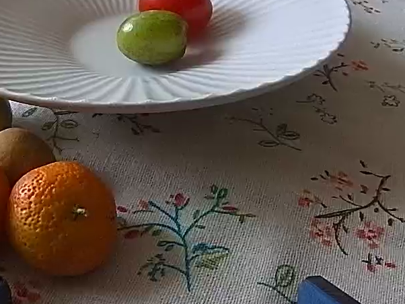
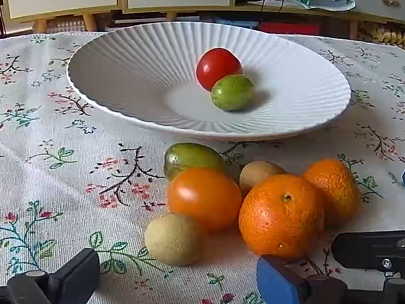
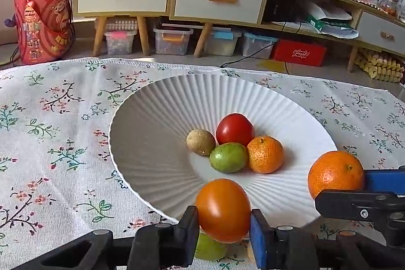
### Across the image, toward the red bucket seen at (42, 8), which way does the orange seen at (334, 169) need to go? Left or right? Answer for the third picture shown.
left

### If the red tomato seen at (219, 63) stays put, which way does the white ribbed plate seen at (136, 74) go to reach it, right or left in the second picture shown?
right

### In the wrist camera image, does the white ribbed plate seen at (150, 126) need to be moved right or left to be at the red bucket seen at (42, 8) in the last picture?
left

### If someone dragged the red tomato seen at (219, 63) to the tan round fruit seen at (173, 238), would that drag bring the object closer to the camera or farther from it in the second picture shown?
closer

